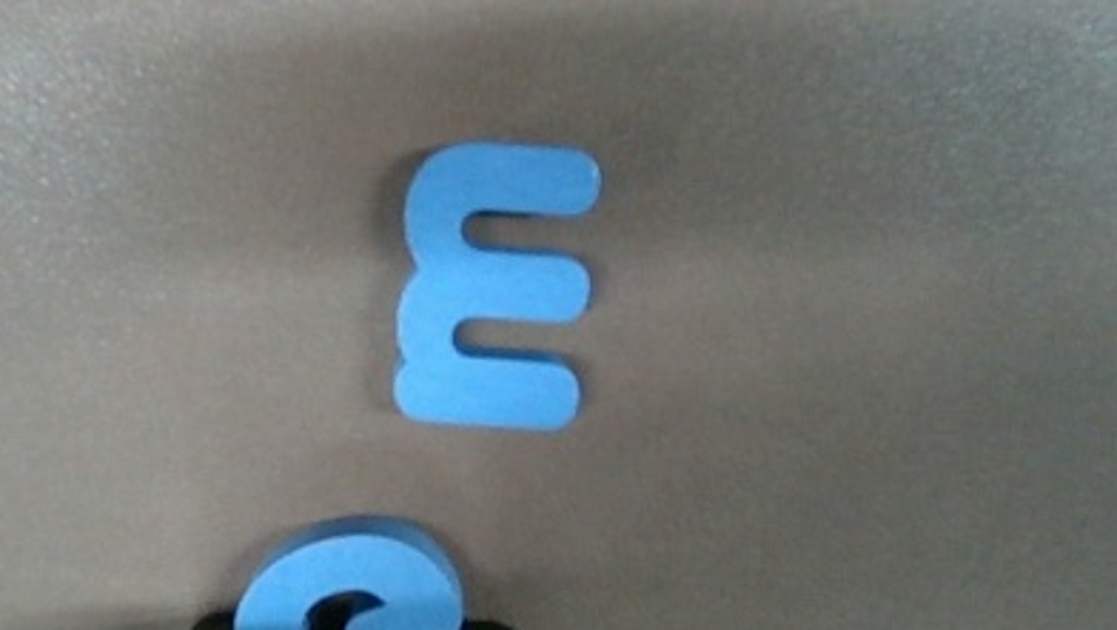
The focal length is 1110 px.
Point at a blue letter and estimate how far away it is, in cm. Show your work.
Location: (460, 283)
Endpoints: (411, 279), (588, 292)
Span in the image = √((588 − 411)² + (292 − 279)²) = 177 px
Actual span ≈ 2.3 cm
Depth = focal length × actual span / span in the image = 1110 × 2.3 / 177 = 14.4 cm
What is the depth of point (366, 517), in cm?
15.3
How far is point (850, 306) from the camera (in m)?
0.149
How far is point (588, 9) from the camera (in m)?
0.143
